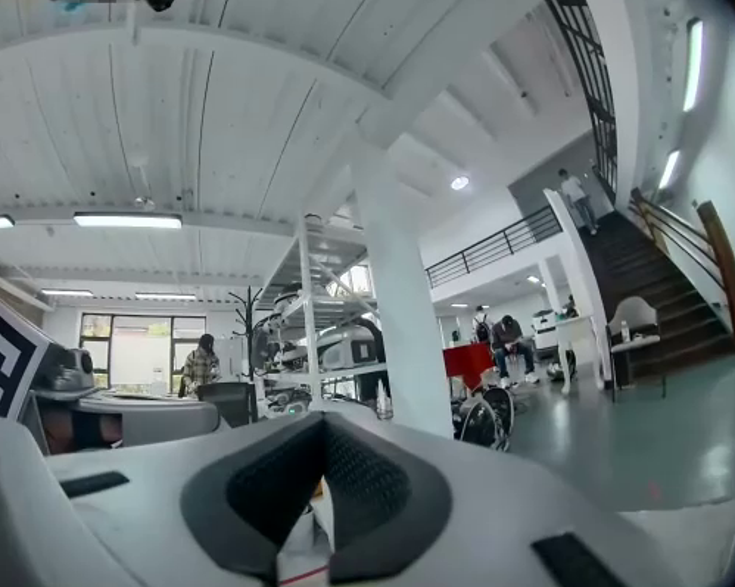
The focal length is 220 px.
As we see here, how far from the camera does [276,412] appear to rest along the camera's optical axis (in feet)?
5.16

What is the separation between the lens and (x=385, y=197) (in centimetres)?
133.8

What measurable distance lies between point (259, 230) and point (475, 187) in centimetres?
592.0

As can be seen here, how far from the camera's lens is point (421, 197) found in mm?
6254

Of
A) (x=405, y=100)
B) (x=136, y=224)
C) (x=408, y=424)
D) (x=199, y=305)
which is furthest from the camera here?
(x=199, y=305)

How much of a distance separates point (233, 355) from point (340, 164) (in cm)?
432.6

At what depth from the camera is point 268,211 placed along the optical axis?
2.24 m

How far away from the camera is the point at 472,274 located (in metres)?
5.97

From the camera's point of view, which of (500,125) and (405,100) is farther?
(500,125)

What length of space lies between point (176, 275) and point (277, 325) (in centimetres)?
310.5

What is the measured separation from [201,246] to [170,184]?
46.90 inches

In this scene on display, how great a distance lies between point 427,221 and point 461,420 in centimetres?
662.3

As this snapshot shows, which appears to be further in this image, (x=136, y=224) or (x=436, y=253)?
(x=436, y=253)

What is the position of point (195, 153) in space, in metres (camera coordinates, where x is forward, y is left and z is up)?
(1.286, 1.337, 1.165)

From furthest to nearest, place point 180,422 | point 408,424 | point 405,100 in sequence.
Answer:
point 405,100 → point 408,424 → point 180,422

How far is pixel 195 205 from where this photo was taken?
1792mm

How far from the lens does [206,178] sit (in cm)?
155.8

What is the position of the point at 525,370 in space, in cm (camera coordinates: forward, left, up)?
(266.4, -213.9, -99.1)

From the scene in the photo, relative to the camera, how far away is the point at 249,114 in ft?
3.87

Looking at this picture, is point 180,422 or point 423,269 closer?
point 180,422

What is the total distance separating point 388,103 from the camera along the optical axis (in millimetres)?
1213

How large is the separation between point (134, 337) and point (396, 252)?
5504mm

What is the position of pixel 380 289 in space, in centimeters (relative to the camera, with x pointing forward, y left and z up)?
(126.8, -7.6, 2.5)
